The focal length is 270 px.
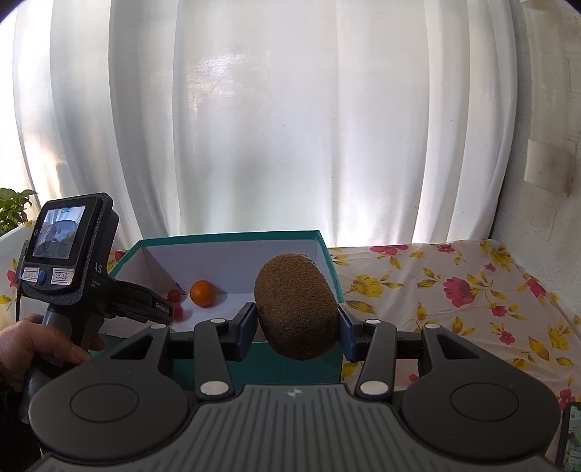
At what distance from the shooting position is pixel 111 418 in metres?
0.04

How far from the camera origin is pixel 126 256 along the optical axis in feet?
1.12

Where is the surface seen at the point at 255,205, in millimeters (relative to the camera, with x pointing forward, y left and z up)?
(525, 76, 75)

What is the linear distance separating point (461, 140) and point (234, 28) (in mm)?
478

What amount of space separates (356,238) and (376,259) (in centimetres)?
7.4

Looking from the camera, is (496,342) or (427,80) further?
(427,80)

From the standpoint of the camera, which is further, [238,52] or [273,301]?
[238,52]

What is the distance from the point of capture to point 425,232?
1.822 feet

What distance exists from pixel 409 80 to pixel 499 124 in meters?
0.25

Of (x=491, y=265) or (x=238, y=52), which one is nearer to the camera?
(x=238, y=52)

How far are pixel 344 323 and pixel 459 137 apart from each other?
50.8cm

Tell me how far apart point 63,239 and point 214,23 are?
42.8 cm

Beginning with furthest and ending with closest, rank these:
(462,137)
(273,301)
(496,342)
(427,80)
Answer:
(462,137), (427,80), (496,342), (273,301)

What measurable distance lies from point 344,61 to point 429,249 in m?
0.42

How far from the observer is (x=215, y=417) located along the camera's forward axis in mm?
46

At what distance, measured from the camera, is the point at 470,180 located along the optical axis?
495 mm

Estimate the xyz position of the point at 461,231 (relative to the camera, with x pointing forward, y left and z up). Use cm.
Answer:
(56.3, -40.1, 2.9)

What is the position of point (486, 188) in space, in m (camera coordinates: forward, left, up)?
(0.500, -0.442, 0.128)

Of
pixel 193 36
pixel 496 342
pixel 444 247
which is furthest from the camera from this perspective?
pixel 444 247

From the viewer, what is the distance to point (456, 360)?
0.199 feet

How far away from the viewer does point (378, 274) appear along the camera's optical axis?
476mm

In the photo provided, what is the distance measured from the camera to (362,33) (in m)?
0.35

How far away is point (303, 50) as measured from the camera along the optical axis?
377 mm
